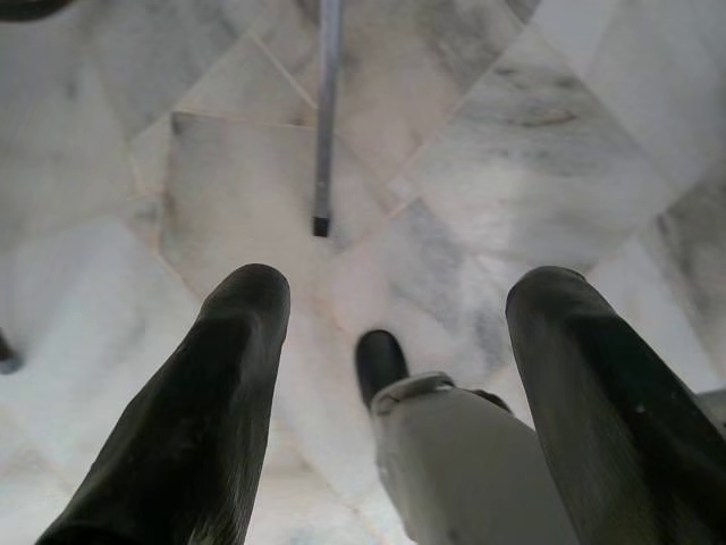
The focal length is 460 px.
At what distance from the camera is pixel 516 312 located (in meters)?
0.099

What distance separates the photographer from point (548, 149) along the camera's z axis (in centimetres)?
66.4

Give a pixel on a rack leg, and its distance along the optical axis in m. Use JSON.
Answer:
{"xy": [327, 114], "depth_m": 0.498}

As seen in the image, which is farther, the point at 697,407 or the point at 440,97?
the point at 440,97

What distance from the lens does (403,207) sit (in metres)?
0.639

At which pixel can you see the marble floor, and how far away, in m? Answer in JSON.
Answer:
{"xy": [546, 148], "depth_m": 0.664}

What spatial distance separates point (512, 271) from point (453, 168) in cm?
16.8

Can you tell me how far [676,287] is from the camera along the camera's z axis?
2.153 feet

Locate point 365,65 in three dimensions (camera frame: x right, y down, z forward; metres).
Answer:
(0.002, -0.304, 0.657)

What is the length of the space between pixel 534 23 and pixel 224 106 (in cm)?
48.0

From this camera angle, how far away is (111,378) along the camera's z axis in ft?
1.947

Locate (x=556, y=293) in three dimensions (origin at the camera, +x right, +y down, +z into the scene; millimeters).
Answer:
(37, 3, 89)

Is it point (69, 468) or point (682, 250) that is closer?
point (69, 468)

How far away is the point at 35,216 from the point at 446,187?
22.08 inches

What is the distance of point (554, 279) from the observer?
0.310 feet

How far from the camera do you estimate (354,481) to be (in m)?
0.598

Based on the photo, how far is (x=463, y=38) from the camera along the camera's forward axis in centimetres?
67.3

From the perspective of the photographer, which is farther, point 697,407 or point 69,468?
point 69,468

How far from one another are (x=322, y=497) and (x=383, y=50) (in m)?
0.627
